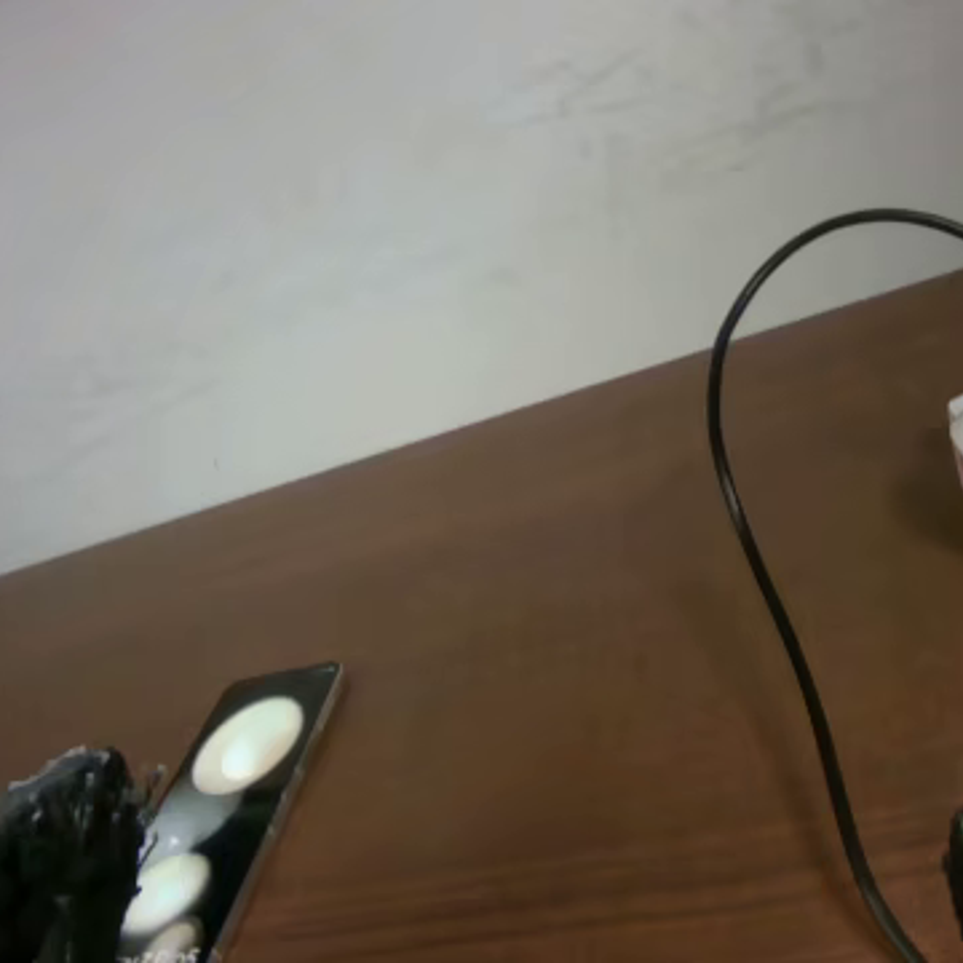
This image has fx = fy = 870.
Operator: I need to center on the phone. Shift left or right?
Robot: From what I can see, left.
Operator: From the tips of the fingers, how far forward along the approach axis is the phone?
Robot: 229 millimeters more.
